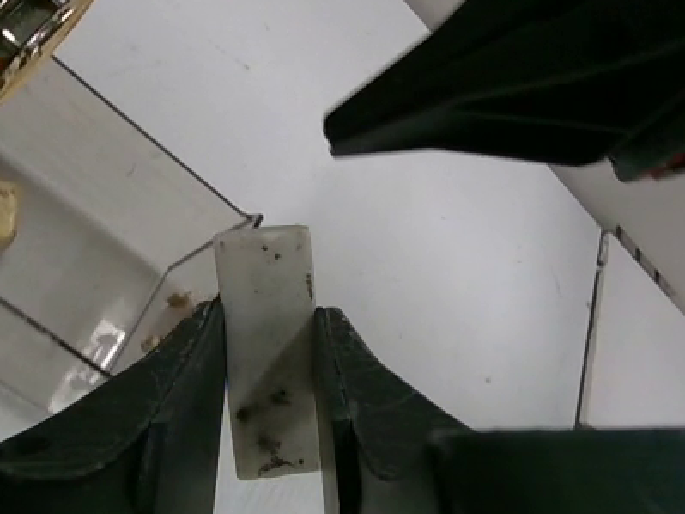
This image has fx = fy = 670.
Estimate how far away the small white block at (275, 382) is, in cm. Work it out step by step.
Physical size ≈ 5.5 cm
Edges: (260, 227), (284, 475)
Size in the image = √((284 - 260)² + (475 - 227)²) = 249 px
Depth = focal length · physical size / size in the image = 670 · 5.5 / 249 = 14.8 cm
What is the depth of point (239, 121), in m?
0.347
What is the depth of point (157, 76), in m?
0.323
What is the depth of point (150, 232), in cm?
29.1
